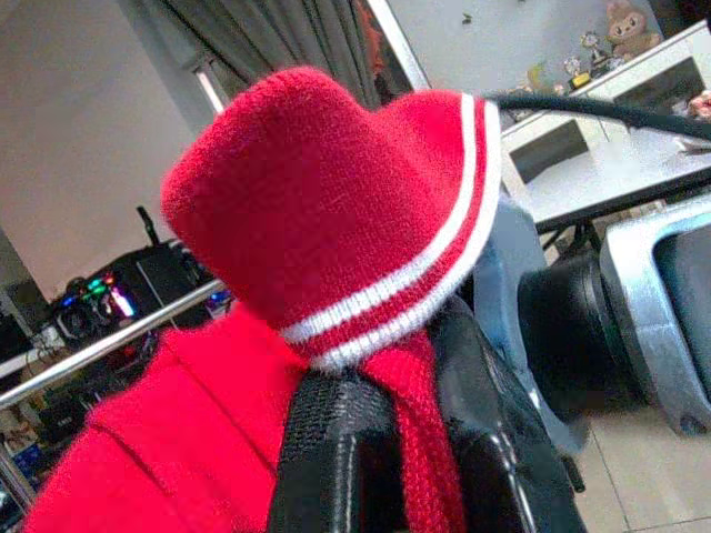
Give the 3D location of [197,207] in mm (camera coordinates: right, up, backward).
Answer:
(-23, 9, -65)

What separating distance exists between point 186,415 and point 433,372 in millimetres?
59

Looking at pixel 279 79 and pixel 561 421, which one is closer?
pixel 279 79

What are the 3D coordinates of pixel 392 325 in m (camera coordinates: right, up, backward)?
(0.005, -0.008, -0.066)

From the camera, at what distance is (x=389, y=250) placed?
67 mm

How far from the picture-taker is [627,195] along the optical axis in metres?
0.746

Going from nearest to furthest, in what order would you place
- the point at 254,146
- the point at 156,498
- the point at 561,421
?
the point at 254,146 < the point at 156,498 < the point at 561,421

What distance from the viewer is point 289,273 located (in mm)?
67

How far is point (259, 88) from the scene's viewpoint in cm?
6.4

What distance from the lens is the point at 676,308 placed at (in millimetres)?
100

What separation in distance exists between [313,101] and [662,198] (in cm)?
84.4

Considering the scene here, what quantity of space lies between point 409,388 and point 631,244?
7.5 centimetres

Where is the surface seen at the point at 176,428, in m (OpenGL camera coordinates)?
(-0.038, -0.033, -0.094)

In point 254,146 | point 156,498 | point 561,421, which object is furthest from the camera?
point 561,421

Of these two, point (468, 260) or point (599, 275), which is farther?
point (599, 275)

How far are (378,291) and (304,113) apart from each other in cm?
2.7

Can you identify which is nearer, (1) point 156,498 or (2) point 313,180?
(2) point 313,180

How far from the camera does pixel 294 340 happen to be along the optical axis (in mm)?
70

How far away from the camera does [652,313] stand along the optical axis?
0.101 m

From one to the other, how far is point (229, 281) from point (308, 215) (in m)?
0.018

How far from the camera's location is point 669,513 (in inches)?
36.25

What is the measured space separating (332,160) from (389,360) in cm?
3.0

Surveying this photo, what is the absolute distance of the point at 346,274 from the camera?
0.066 metres
